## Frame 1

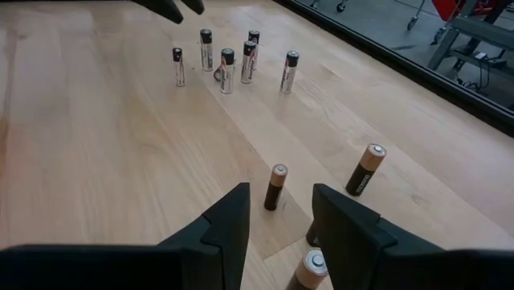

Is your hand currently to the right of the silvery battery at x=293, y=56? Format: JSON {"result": false}
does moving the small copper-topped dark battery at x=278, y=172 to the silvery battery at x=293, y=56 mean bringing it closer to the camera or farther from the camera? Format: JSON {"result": "farther"}
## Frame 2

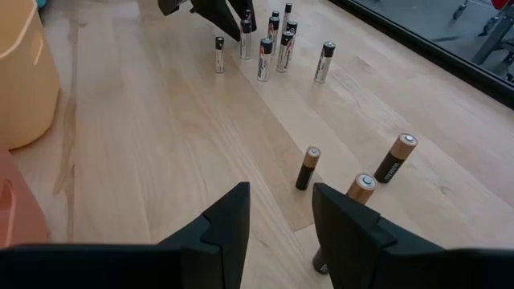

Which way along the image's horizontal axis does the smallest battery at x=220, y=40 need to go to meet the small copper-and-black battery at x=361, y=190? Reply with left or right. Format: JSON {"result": "right"}
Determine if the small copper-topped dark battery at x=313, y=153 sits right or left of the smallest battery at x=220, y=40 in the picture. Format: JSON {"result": "right"}
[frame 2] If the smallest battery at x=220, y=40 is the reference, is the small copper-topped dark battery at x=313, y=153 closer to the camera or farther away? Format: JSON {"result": "closer"}
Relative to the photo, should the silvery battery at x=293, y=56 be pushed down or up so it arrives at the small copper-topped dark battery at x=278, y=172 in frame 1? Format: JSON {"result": "down"}
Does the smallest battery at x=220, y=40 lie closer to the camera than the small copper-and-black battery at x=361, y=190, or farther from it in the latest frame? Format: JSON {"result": "farther"}
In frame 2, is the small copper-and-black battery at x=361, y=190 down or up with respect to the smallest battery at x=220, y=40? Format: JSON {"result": "down"}
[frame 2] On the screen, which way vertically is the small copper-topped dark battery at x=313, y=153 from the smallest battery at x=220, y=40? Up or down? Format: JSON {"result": "down"}
